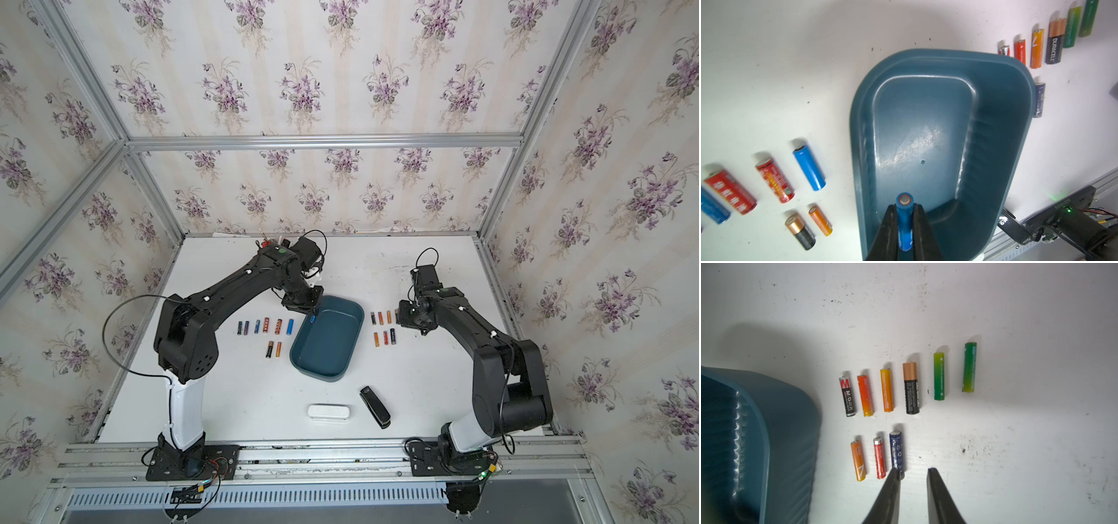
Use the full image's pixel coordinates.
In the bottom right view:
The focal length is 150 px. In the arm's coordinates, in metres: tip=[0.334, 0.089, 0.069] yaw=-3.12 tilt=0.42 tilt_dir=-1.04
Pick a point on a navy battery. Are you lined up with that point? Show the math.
Navy battery: at (897, 452)
Where the gripper would land: (922, 437)
Gap right in the image: about -0.026 m
Gap up in the image: about -0.014 m
Image right, in the arm's axes = (cos(yaw), sin(yaw)) = (cos(-3.12), sin(-3.12)) = (-1.000, -0.022)
Image up, in the arm's axes = (-sin(yaw), cos(yaw)) = (0.022, -1.000)
Move = gap right * image right + gap up * image up = -0.026 * (-1.000, -0.022) + (-0.014) * (0.022, -1.000) = (0.026, 0.015) m
Target = tip + move = (0.334, 0.089) + (0.026, 0.015) = (0.360, 0.104) m
Length of the move = sqrt(0.026^2 + 0.015^2) = 0.030 m
Lined up (within 0.02 m)? 0.030 >= 0.02, so no
